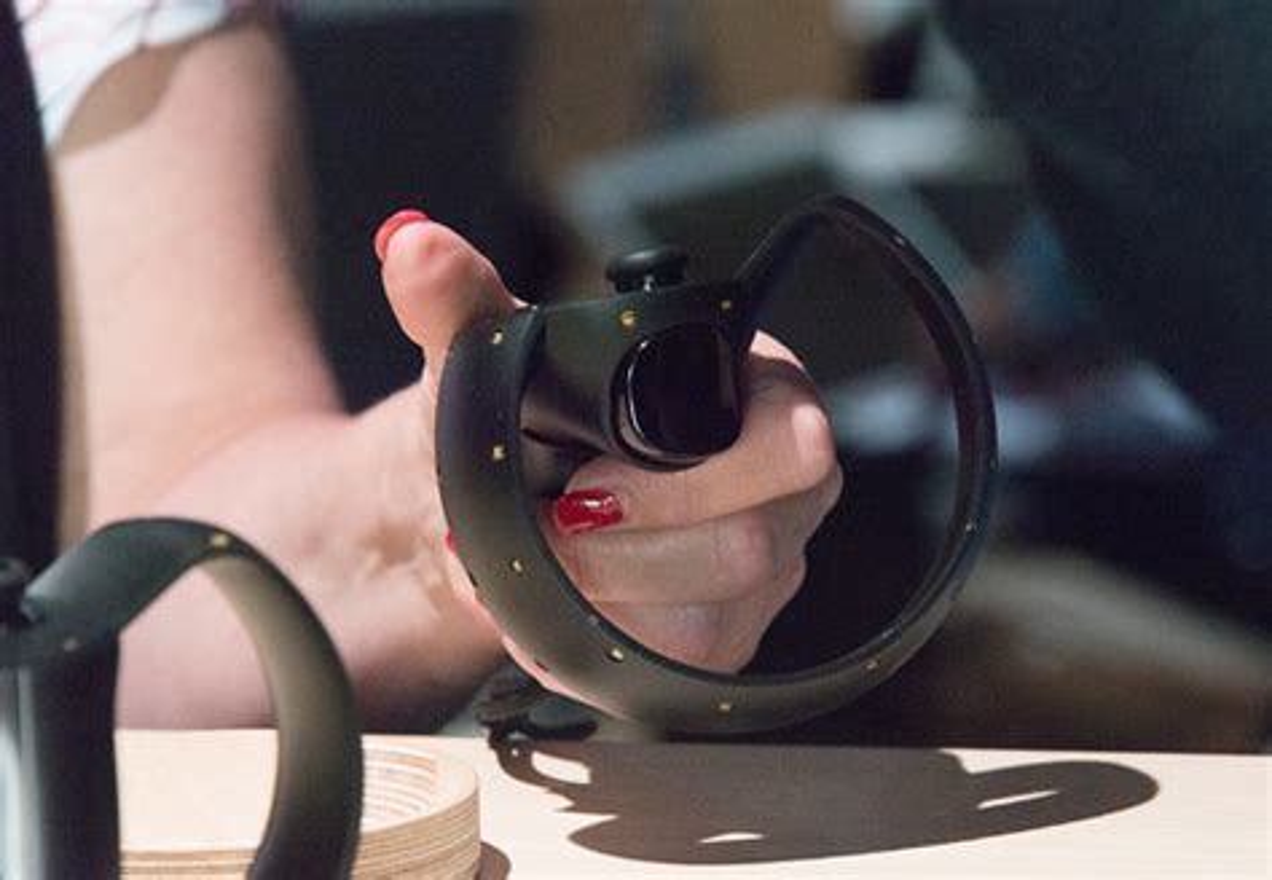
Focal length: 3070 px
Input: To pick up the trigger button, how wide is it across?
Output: Roughly 2.4 cm.
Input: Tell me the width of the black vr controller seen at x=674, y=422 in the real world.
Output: Best guess: 10.5 cm.
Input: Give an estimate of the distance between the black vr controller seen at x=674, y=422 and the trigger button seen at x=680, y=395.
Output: I get 0.5 cm.
